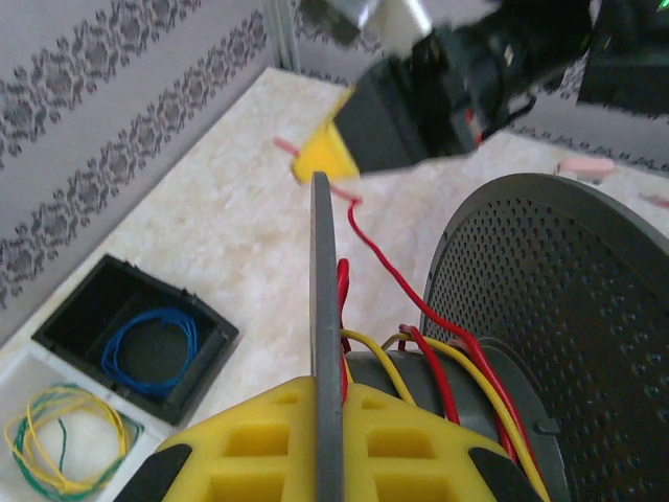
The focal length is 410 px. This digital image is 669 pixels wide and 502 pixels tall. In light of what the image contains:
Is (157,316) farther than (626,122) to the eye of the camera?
No

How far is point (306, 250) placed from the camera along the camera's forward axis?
0.562 meters

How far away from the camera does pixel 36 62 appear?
442 mm

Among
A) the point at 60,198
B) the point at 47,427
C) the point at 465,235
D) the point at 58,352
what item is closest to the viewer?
the point at 465,235

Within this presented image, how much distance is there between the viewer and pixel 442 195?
59.3 centimetres

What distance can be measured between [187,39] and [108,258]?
1.157ft

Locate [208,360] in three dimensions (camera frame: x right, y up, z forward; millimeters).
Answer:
(-132, -117, 454)

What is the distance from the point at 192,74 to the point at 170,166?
14.9 cm

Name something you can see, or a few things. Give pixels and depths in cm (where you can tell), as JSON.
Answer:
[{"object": "white tray", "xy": [21, 367], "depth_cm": 42.5}, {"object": "yellow wire", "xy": [473, 368]}, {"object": "black bin", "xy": [64, 318], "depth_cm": 45.6}, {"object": "blue wire coil", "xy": [151, 350]}, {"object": "yellow-green coil", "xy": [64, 439], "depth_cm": 44.2}]

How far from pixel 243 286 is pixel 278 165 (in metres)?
0.214

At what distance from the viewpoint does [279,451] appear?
0.244ft

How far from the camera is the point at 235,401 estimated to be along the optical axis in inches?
18.18

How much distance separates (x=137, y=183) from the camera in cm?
62.2

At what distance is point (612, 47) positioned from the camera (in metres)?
0.223

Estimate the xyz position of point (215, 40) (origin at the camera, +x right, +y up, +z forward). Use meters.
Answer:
(-0.180, 0.344, 0.656)

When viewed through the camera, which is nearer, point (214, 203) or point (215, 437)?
point (215, 437)

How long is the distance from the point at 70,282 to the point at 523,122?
0.740 m

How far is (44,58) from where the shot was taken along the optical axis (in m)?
0.448
